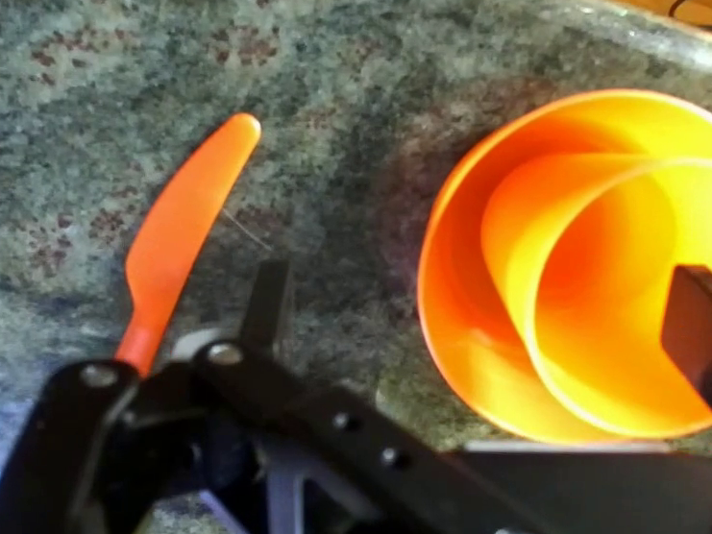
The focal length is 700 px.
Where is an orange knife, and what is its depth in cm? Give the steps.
Pixel: (175, 235)
Endpoints: (144, 220), (201, 246)
Apparent size = √((201 - 144)² + (246 - 220)²) = 63 px
Physical size ≈ 2.2 cm
Depth = focal length · physical size / apparent size = 700 · 2.2 / 63 = 24.4 cm
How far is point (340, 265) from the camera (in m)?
0.265
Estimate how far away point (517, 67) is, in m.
0.253
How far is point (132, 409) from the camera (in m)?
0.104
